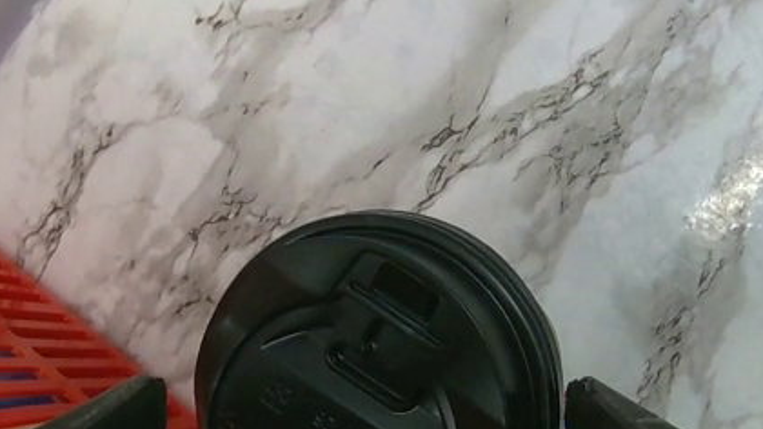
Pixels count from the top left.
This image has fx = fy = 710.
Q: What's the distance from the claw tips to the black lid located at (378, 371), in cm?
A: 1.3
